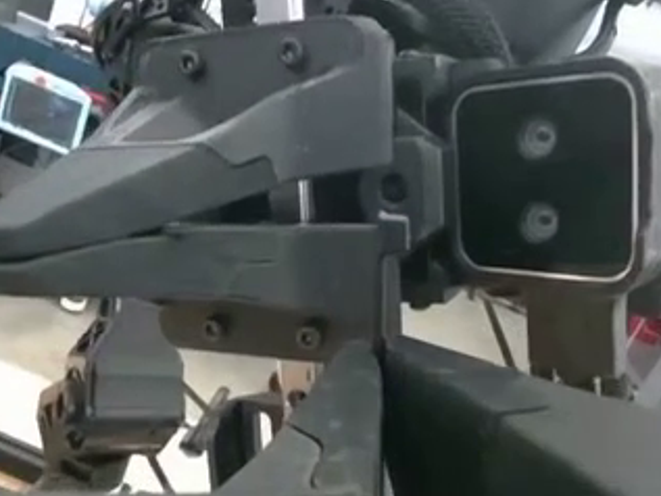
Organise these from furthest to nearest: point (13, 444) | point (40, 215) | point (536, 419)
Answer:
point (13, 444) → point (40, 215) → point (536, 419)

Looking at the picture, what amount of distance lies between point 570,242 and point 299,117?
0.065 metres

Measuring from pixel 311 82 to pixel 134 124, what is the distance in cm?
3.6

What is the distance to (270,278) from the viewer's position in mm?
125

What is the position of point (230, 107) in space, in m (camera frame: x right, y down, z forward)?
(-0.022, -0.030, 0.143)

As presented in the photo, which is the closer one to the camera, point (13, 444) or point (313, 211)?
point (313, 211)

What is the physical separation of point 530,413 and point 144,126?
9.4 cm

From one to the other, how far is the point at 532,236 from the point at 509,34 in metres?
0.089

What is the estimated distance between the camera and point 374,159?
13.5 centimetres

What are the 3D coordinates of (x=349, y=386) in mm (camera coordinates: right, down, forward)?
(2, 18, 89)

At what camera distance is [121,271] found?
10.4 centimetres

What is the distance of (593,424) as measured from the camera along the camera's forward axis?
62mm

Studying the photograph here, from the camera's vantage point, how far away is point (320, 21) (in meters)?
0.133

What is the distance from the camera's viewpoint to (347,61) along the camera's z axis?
5.18 inches

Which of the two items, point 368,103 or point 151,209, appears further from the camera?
point 368,103

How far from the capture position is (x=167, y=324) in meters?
0.160

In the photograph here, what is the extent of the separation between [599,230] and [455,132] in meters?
0.039

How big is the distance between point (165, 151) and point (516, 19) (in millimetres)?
144

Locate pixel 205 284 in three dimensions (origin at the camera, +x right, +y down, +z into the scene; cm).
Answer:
(-2.2, 0.6, 11.6)

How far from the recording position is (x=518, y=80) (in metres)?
0.148

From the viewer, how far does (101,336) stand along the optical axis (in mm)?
431

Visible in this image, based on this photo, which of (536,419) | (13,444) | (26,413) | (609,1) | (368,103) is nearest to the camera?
(536,419)

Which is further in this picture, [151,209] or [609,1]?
[609,1]
